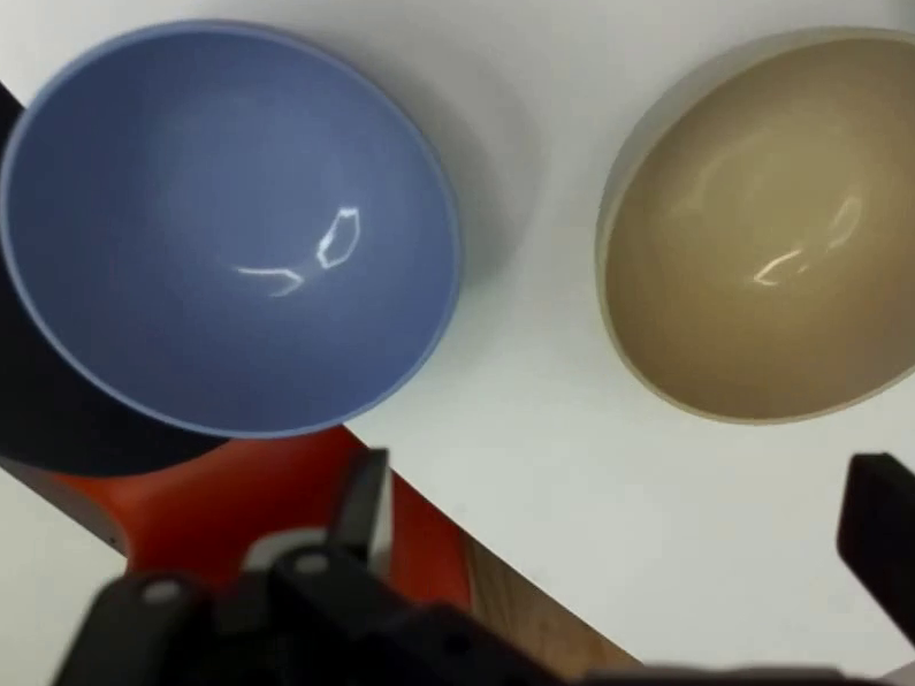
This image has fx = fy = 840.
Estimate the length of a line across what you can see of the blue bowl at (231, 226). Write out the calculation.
Actual size ≈ 15.0 cm
Edges: (66, 68), (390, 392)
Size in pixels = √((390 − 66)² + (392 − 68)²) = 458 px
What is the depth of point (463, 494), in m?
0.447
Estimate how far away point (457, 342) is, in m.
0.396
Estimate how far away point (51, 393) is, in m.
0.742
